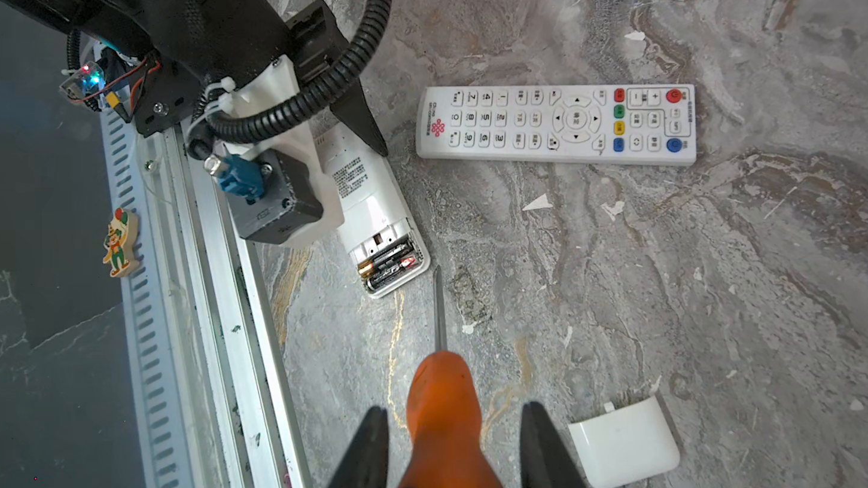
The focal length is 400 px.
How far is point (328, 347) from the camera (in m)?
0.298
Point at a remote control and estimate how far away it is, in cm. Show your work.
Pixel: (565, 124)
Opposite edges: (417, 124), (694, 124)
Apparent size = 694 - 417 = 277 px
Physical size: about 18.1 cm
Depth = focal length * physical size / apparent size = 400 * 18.1 / 277 = 26.1 cm
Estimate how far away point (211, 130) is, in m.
0.168
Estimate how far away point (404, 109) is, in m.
0.321
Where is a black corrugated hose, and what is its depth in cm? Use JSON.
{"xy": [249, 129], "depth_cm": 15.9}
